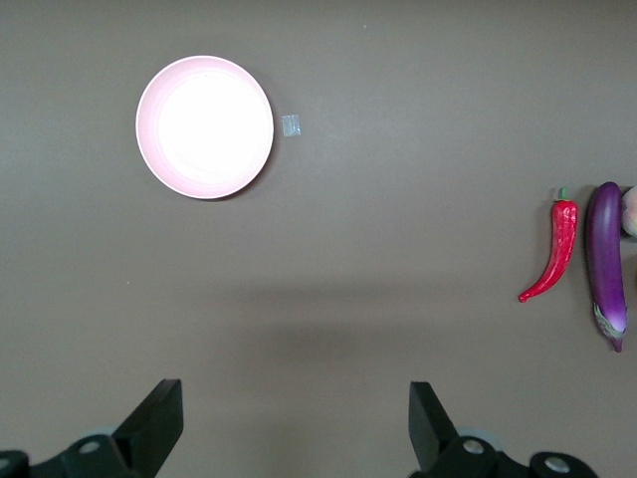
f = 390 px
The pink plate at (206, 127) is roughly 0.20 m across.
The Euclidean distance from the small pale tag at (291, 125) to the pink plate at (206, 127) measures 0.12 m.
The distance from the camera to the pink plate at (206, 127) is 0.56 m.
